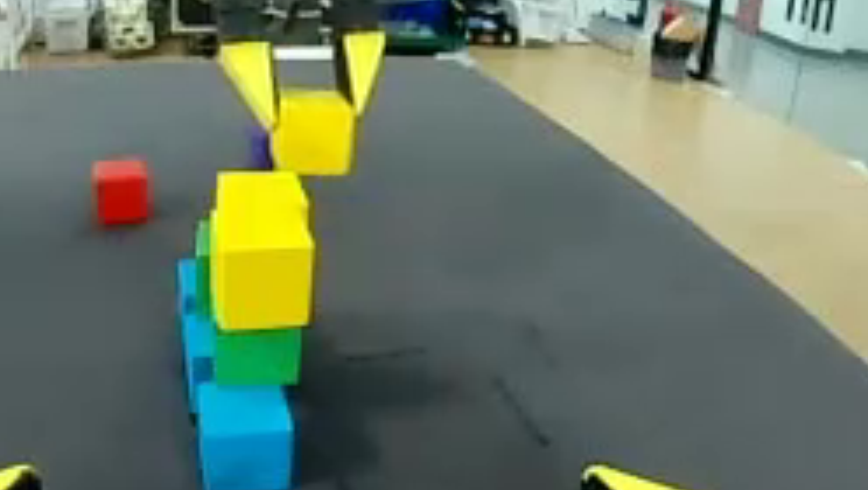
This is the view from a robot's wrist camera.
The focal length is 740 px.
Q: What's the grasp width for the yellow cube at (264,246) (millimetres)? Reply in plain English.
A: About 31mm.
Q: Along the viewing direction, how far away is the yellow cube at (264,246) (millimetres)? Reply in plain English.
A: It's roughly 226mm from the lens.
